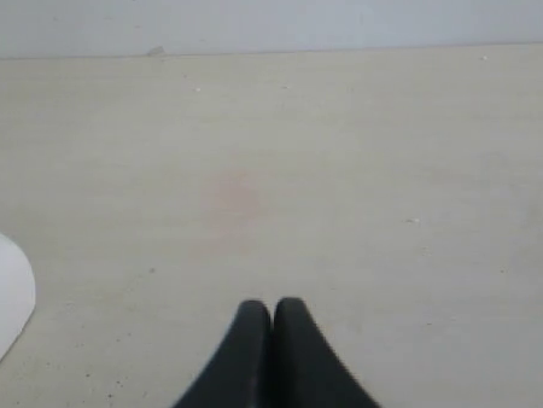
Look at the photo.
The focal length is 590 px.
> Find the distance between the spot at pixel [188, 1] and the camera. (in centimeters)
around 62.6 cm
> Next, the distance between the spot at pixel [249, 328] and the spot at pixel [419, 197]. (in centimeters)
around 35.1 cm
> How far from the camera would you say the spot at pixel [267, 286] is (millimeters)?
around 376 mm
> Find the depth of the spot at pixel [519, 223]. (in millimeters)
around 402 mm
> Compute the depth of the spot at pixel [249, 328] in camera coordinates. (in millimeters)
around 102 mm
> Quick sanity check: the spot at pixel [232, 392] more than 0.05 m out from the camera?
yes
